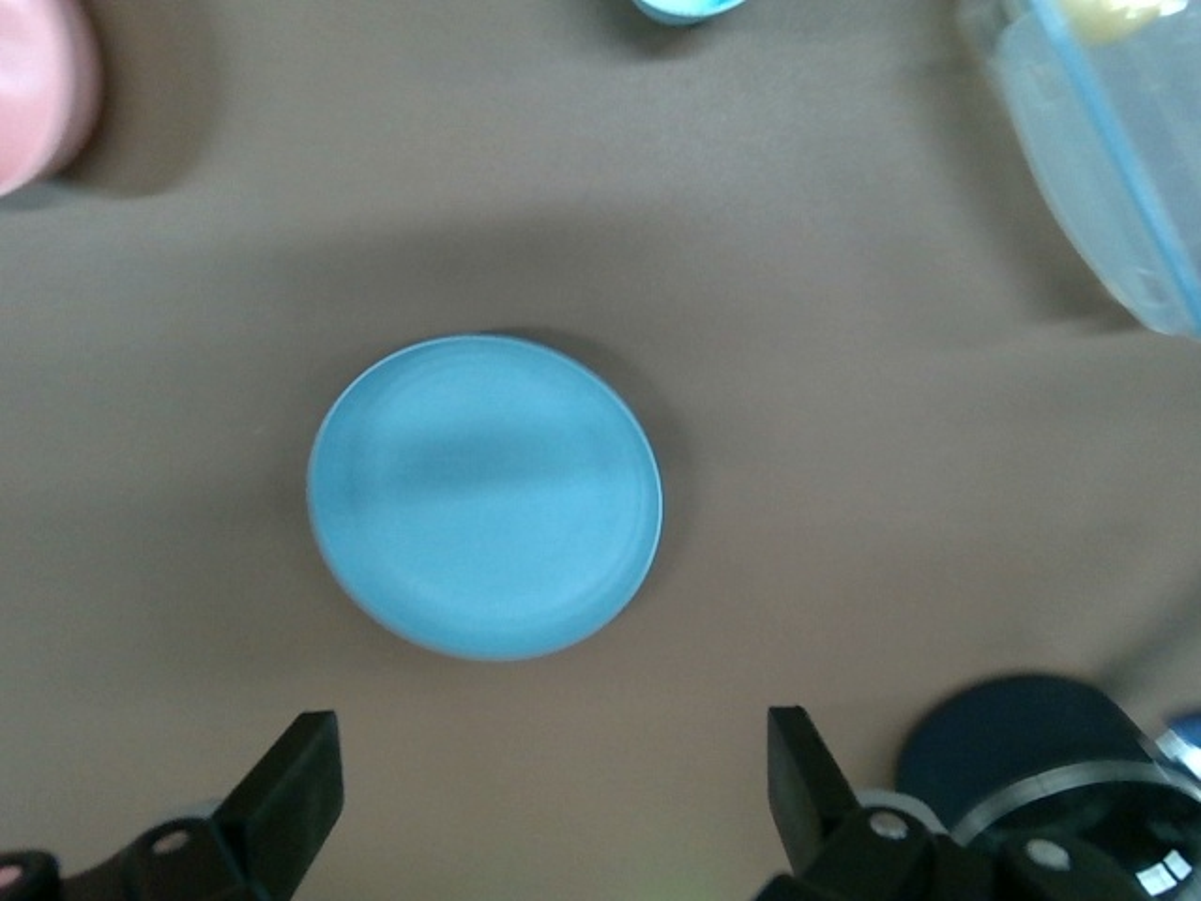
To be horizontally centred in the photo, the pink plate @ 47,45 would need to move right.
Left/right direction to push the pink plate @ 47,45 to the blue plate @ 485,492: right.
The vertical direction in the picture that takes the pink plate @ 47,45 to the blue plate @ 485,492 is down.
